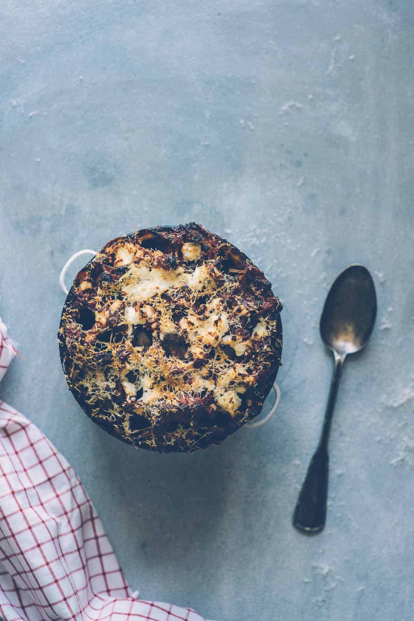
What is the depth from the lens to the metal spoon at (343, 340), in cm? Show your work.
Edge pixels: (361, 265), (295, 529)
Physical size across the view ≈ 21.4 cm
Size in pixels = √((361 − 295)² + (529 − 265)²) = 272 px
Focal length ≈ 1180 px
Distance = focal length × physical size ÷ size in pixels = 1180 × 21.4 ÷ 272 = 92.8 cm
